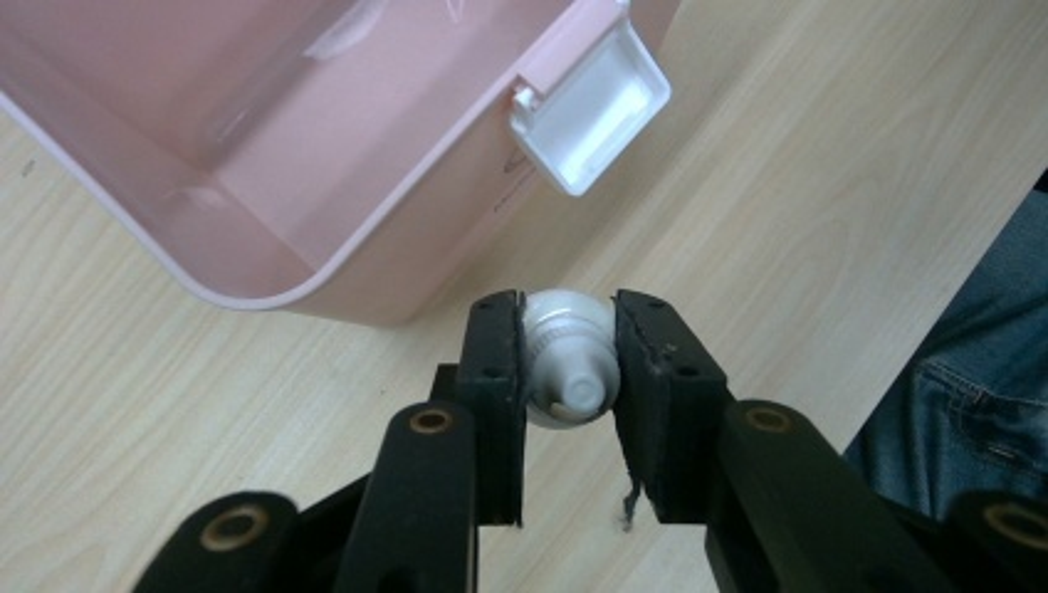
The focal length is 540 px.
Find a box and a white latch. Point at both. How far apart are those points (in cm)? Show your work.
Box: at (307, 139), depth ≈ 26.4 cm
White latch: at (591, 95), depth ≈ 15.5 cm
Gap in the image plane ≈ 12.8 cm
Depth gap = 26.4 - 15.5 = 10.9 cm
Distance = √(gap in the image plane² + depth gap²) = √(12.8² + 10.9²) = 16.8 cm
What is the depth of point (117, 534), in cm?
24.2
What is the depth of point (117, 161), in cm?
15.8
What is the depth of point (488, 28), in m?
0.271
